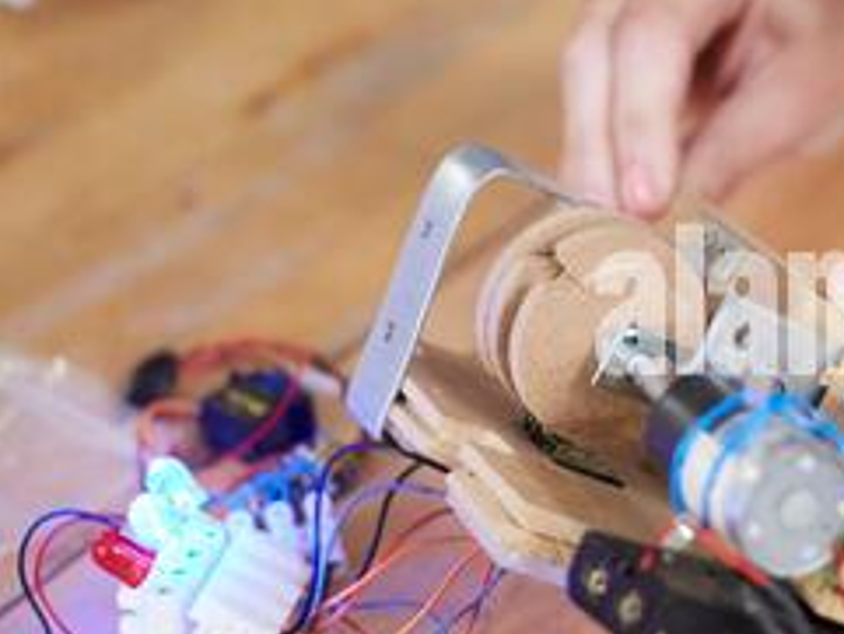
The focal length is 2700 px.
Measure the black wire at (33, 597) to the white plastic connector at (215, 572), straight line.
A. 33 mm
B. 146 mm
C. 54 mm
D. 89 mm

C

